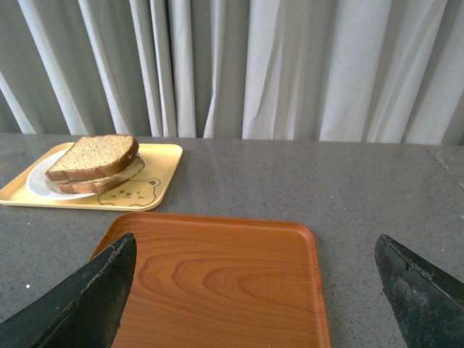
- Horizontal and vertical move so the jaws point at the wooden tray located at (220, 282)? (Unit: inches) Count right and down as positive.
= -0.9, 8.9
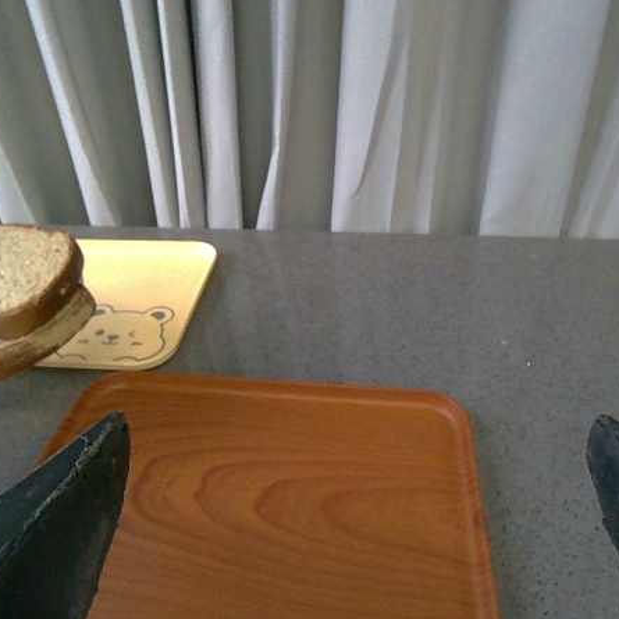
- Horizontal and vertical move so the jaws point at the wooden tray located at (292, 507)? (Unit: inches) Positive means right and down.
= -0.9, 8.9
